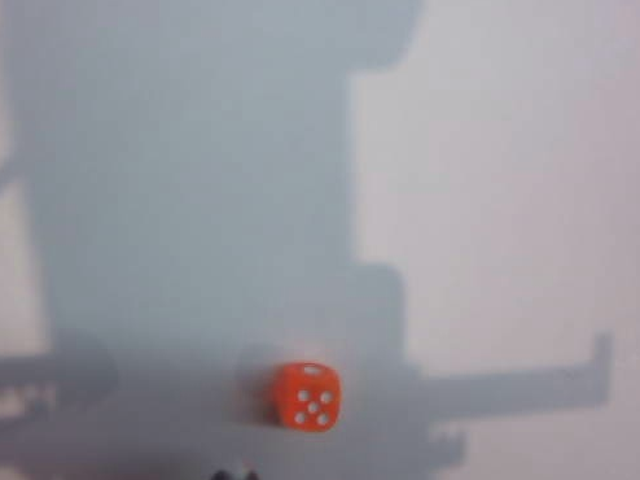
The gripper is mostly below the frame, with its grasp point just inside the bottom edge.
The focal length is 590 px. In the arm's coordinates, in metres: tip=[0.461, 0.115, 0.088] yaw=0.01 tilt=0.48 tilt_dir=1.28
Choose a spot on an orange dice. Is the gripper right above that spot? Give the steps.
Orange dice: pixel (307, 387)
Spot straight below the gripper: (228, 388)
Gap right in the image: about 0.017 m
Gap up in the image: about 0.003 m
Image right, in the arm's axes = (cos(yaw), sin(yaw)) = (cos(0.01), sin(0.01)) = (1.000, 0.010)
Image up, in the arm's axes = (-sin(yaw), cos(yaw)) = (-0.010, 1.000)
Move = gap right * image right + gap up * image up = 0.017 * (1.000, 0.010) + 0.003 * (-0.010, 1.000) = (0.017, 0.003) m
Goal = tip + move = (0.461, 0.115) + (0.017, 0.003) = (0.478, 0.118) m
Distance to move = sqrt(0.017^2 + 0.003^2) = 0.017 m
Lined up (within 0.02 m)? 0.017 < 0.02, so yes
